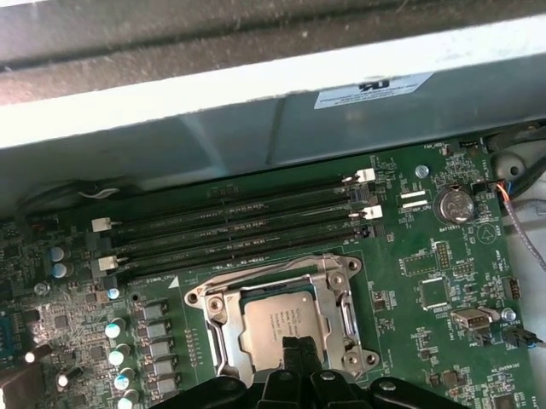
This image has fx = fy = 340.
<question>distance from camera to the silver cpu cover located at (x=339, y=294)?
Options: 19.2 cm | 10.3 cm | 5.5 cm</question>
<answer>19.2 cm</answer>
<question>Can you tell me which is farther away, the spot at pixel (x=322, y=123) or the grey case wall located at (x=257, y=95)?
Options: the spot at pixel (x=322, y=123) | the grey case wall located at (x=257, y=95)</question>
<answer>the spot at pixel (x=322, y=123)</answer>
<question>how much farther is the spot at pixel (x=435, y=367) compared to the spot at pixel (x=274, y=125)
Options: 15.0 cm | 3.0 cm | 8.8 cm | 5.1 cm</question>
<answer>8.8 cm</answer>
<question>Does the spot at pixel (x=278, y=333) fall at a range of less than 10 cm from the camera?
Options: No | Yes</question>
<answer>No</answer>
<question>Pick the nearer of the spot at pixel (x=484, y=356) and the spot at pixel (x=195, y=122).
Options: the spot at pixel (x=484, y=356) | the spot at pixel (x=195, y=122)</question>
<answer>the spot at pixel (x=195, y=122)</answer>
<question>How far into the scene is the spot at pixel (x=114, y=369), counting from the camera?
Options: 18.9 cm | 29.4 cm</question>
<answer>18.9 cm</answer>
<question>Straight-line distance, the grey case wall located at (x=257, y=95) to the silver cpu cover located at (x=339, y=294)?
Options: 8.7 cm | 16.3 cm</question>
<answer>16.3 cm</answer>
